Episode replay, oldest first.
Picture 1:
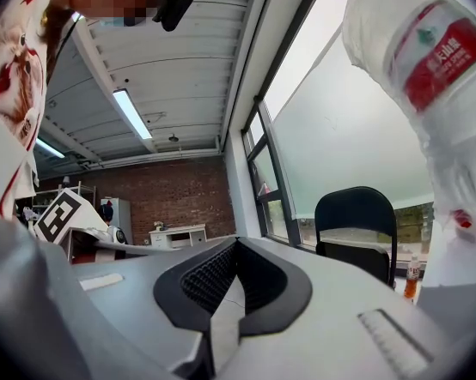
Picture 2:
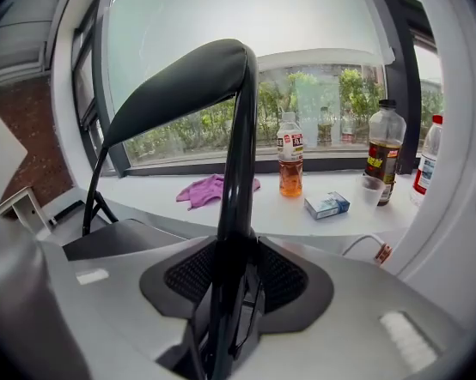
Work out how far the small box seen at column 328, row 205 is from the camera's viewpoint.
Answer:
0.8 ft
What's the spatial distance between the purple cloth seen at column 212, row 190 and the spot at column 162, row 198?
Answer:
0.7 ft
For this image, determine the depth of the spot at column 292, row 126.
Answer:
0.8 ft
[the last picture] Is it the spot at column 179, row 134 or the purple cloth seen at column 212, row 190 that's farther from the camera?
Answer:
the spot at column 179, row 134
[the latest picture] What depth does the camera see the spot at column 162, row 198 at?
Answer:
1.4 ft
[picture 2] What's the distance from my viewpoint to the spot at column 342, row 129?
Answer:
1.3 ft
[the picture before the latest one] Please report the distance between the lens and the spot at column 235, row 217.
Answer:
10.2 ft
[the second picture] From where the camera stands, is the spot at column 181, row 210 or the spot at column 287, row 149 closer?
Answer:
the spot at column 287, row 149
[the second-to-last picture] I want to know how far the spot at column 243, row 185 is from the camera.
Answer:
7.6 ft
